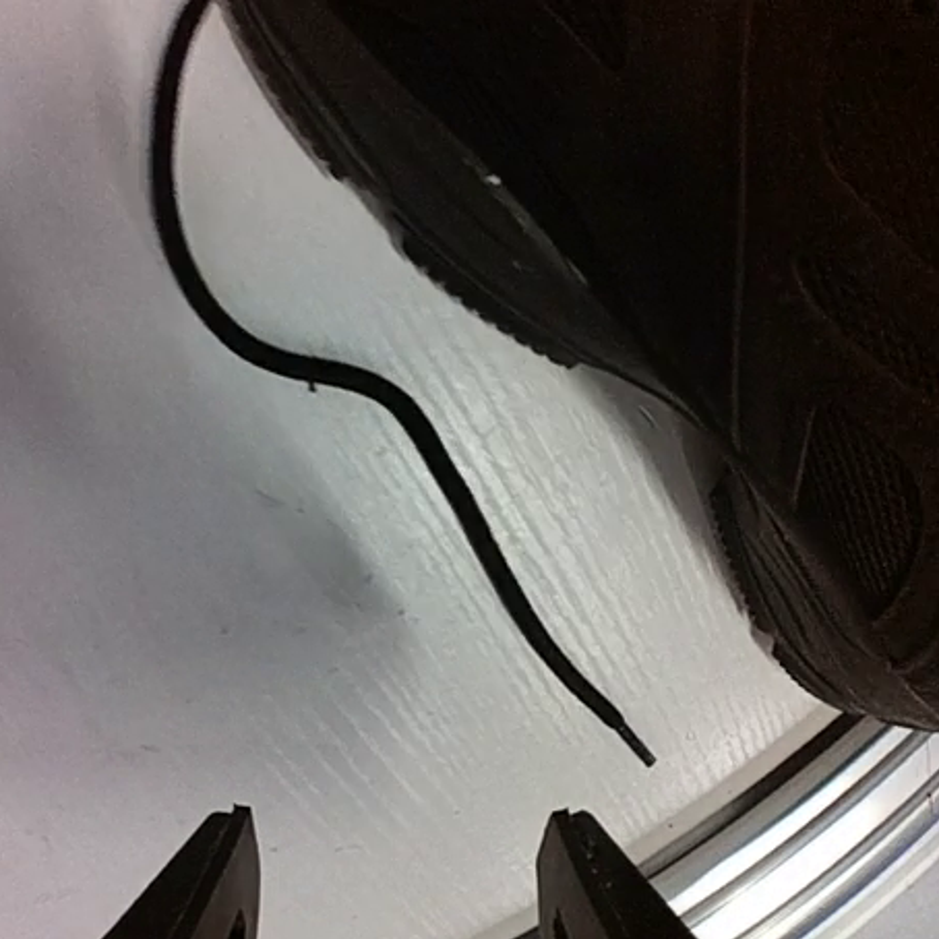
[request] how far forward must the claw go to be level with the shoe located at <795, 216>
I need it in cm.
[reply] 1.0 centimeters
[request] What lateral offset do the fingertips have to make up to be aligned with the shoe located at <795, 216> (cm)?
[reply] 4.2 centimeters right
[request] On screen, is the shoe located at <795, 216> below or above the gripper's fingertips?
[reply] above
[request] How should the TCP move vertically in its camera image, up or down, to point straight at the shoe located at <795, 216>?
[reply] up
